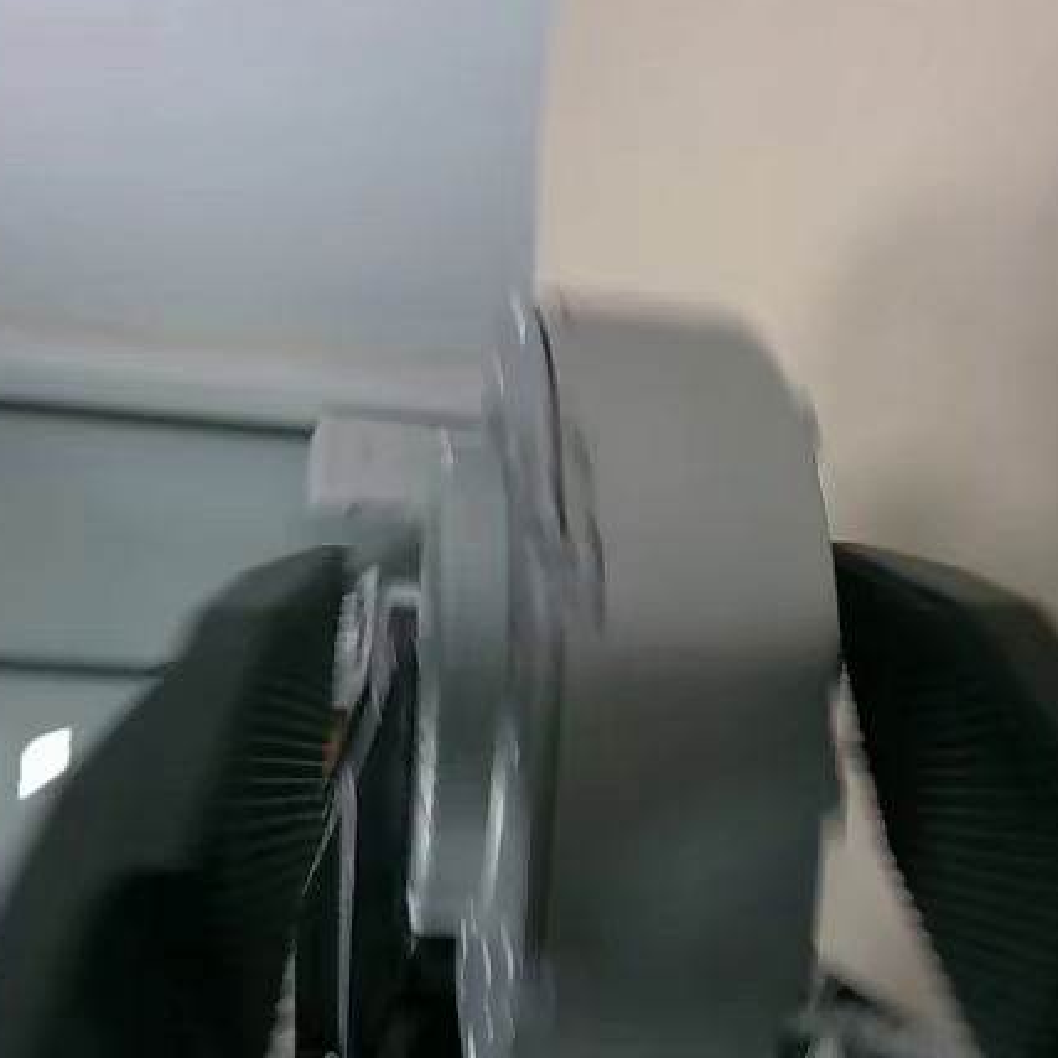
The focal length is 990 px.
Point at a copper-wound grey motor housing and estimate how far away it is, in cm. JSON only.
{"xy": [625, 786], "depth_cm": 8.0}
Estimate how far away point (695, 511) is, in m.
0.087
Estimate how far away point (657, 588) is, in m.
0.084
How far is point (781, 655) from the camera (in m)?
0.083
